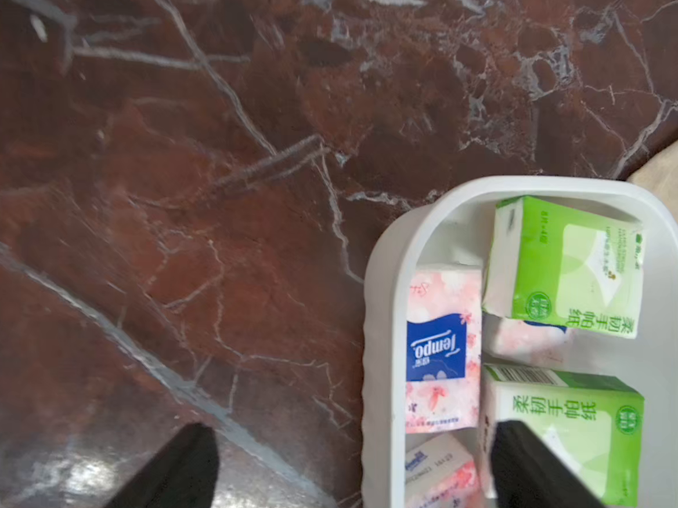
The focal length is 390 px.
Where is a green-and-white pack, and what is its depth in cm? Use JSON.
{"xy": [566, 256], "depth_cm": 17.7}
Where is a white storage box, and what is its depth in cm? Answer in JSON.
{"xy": [411, 241], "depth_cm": 14.6}
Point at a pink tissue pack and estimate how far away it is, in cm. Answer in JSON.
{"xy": [446, 287], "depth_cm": 18.8}
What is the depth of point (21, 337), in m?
0.160
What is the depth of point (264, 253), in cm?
19.1
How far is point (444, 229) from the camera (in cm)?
22.2
